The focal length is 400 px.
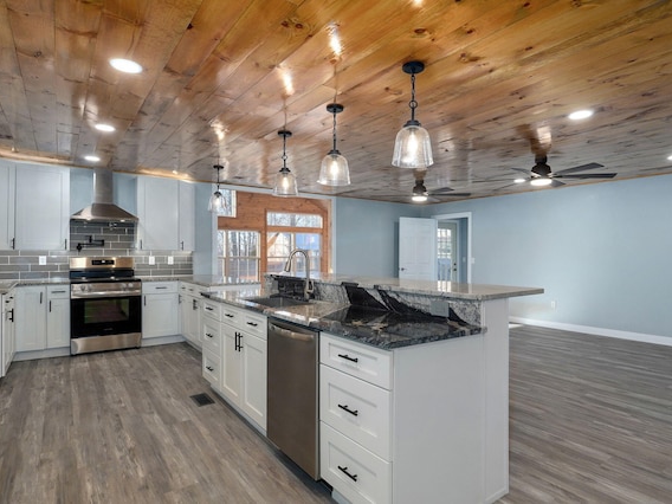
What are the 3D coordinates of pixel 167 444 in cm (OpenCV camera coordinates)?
(-112, 128, 268)

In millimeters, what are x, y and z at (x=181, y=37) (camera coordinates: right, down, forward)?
(-759, -1061, 1989)

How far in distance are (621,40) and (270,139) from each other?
9.00 ft

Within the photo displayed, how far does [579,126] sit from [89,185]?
5.61 meters

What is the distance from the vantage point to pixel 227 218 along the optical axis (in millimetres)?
7987

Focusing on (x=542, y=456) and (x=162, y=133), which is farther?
(x=162, y=133)

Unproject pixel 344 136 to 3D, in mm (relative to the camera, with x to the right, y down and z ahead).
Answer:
(87, -1069, 3664)

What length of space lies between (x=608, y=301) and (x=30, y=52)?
6.94 metres

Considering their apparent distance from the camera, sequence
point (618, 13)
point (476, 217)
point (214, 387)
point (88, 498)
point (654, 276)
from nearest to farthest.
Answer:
point (618, 13), point (88, 498), point (214, 387), point (654, 276), point (476, 217)

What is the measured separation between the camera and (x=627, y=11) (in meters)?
1.66

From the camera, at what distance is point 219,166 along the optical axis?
16.3 feet

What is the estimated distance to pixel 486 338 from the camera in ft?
6.62

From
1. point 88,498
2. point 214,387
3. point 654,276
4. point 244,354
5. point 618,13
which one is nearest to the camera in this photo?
point 618,13

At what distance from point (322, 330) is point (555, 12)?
1825 mm

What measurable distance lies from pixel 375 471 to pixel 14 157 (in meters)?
5.38

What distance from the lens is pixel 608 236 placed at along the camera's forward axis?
5.74 m

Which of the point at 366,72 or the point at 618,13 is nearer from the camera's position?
the point at 618,13

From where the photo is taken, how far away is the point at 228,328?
3.16 metres

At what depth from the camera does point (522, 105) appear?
280 cm

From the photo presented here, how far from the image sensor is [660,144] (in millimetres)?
3777

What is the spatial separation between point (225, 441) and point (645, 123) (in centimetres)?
407

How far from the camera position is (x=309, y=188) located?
674 cm

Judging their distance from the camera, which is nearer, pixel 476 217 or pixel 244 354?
pixel 244 354
